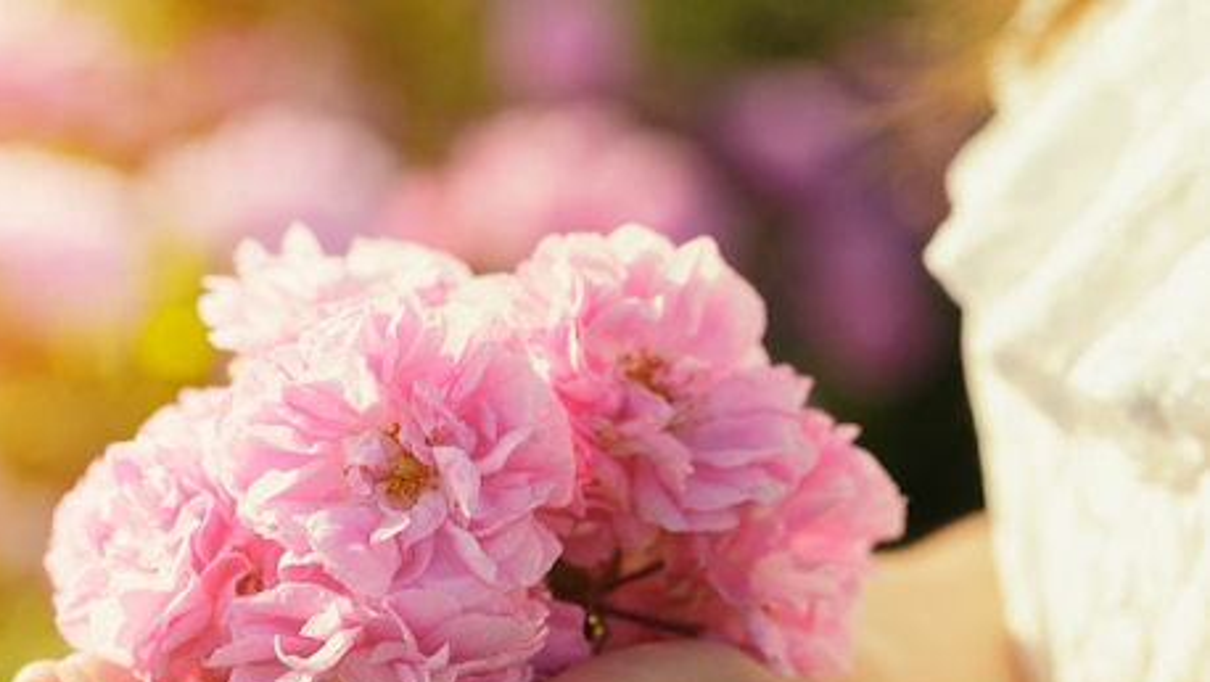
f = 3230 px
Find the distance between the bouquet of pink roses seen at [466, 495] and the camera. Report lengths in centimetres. 63.0 cm
